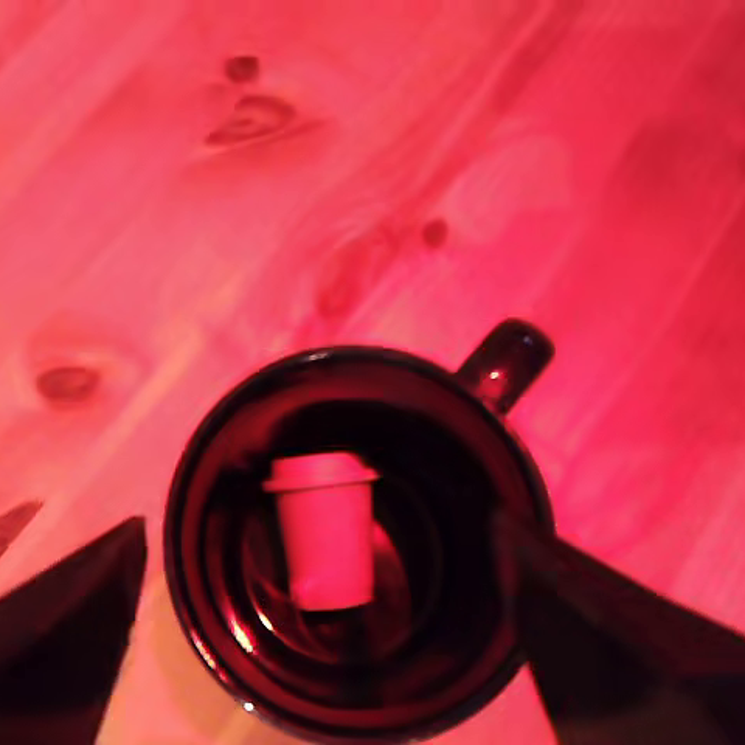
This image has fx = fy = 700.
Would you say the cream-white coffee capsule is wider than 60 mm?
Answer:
no
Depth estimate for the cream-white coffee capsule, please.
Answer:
approximately 194 mm
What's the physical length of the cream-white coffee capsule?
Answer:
approximately 41 mm
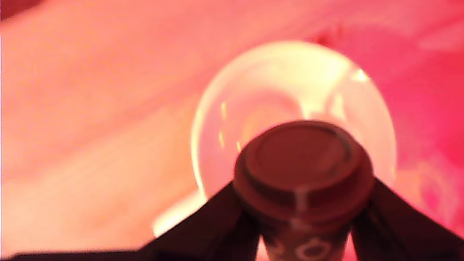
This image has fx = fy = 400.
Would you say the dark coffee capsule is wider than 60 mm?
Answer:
no
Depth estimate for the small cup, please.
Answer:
approximately 88 mm
